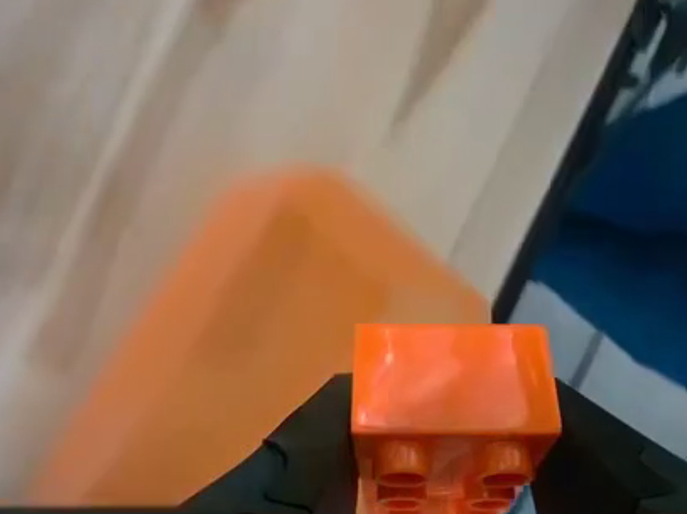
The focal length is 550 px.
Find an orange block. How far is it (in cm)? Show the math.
Location: (453, 406)
Endpoints: (353, 433), (559, 433)
Apparent size = 559 - 353 = 206 px
Physical size ≈ 3.0 cm
Depth = focal length × physical size / apparent size = 550 × 3.0 / 206 = 8.0 cm
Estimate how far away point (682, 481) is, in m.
0.066
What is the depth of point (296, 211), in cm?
26.0
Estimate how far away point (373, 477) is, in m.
0.090
